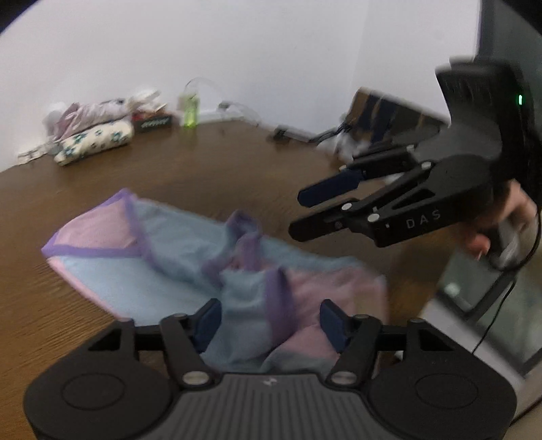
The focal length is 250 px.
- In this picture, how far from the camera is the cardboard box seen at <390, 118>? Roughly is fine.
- 829 millimeters
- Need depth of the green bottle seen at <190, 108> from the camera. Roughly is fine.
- 623 millimeters
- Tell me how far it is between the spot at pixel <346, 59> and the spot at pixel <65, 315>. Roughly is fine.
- 1307 millimeters
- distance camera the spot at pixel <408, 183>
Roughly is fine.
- 169 millimeters
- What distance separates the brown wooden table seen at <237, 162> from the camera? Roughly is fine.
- 439 millimeters
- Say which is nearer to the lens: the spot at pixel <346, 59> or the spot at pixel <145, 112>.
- The spot at pixel <145, 112>
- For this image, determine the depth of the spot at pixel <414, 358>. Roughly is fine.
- 63 millimeters
